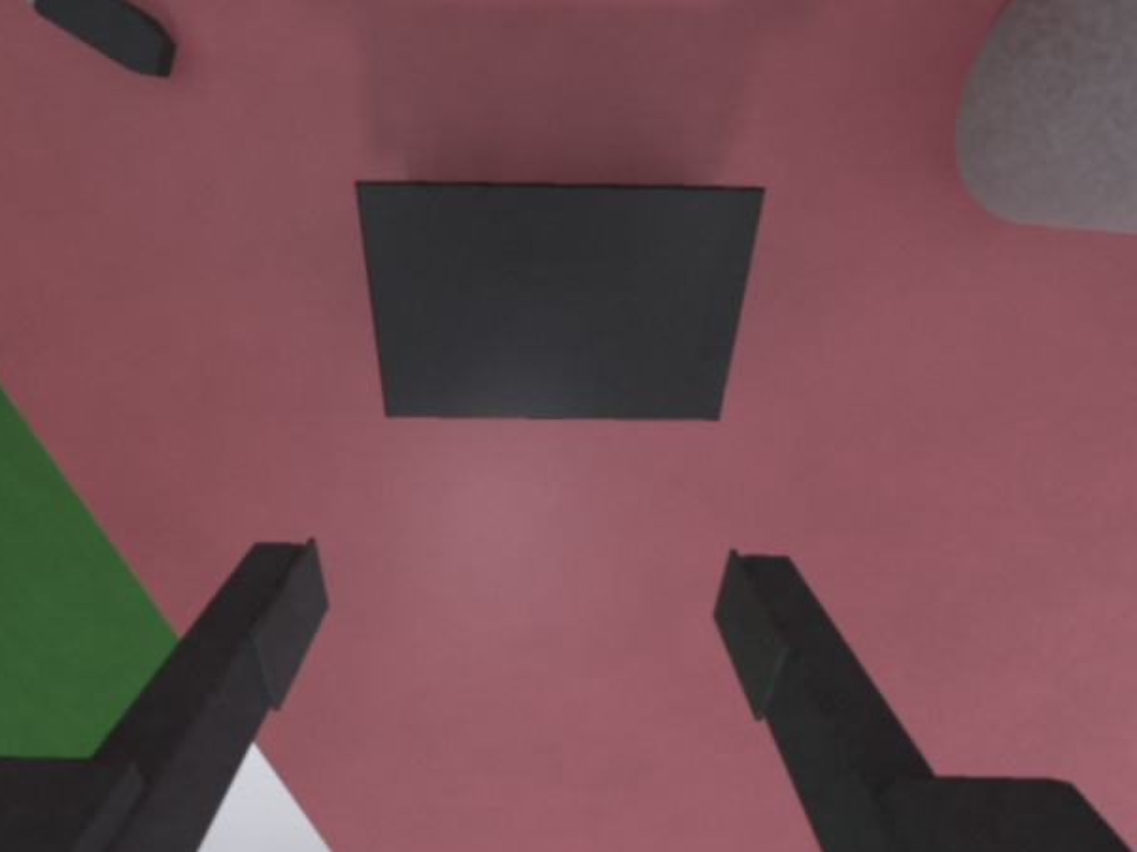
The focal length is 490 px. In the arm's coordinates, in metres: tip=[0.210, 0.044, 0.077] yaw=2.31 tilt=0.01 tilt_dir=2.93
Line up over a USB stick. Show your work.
USB stick: pixel (95, 16)
Spot straight below the gripper: (526, 390)
Error right in the image ≈ -0.118 m
Error up in the image ≈ 0.109 m
Image right, in the arm's axes = (cos(yaw), sin(yaw)) = (cos(2.31), sin(2.31)) = (-0.674, 0.739)
Image up, in the arm's axes = (-sin(yaw), cos(yaw)) = (-0.739, -0.674)
Move = error right × image right + error up × image up = -0.118 × (-0.674, 0.739) + 0.109 × (-0.739, -0.674) = (-0.001, -0.161) m
New position = tip + move = (0.210, 0.044) + (-0.001, -0.161) = (0.209, -0.117) m
Distance to move = √((-0.001)² + (-0.161)²) = 0.161 m
Lined up already (within 0.02 m)? 0.161 ≥ 0.02, so no
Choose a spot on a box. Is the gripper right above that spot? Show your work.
Box: pixel (556, 297)
Spot straight below the gripper: (526, 390)
Error right in the image ≈ 0.007 m
Error up in the image ≈ 0.048 m
Image right, in the arm's axes = (cos(yaw), sin(yaw)) = (cos(2.31), sin(2.31)) = (-0.674, 0.739)
Image up, in the arm's axes = (-sin(yaw), cos(yaw)) = (-0.739, -0.674)
Move = error right × image right + error up × image up = 0.007 × (-0.674, 0.739) + 0.048 × (-0.739, -0.674) = (-0.040, -0.027) m
New position = tip + move = (0.210, 0.044) + (-0.040, -0.027) = (0.170, 0.017) m
Distance to move = √((-0.040)² + (-0.027)²) = 0.048 m
Lined up (within 0.02 m)? 0.048 ≥ 0.02, so no
